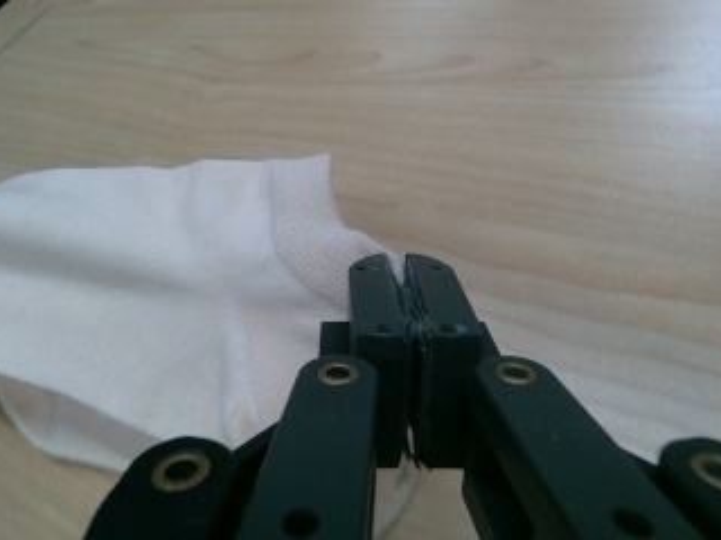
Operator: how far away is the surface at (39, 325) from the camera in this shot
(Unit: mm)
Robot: around 155mm
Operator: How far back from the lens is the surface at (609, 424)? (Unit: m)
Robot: around 0.140m
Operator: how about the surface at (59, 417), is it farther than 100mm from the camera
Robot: yep
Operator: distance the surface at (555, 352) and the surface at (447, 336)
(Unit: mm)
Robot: around 93mm
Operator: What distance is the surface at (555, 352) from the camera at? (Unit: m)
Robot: around 0.154m
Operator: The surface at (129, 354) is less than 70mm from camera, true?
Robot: nope
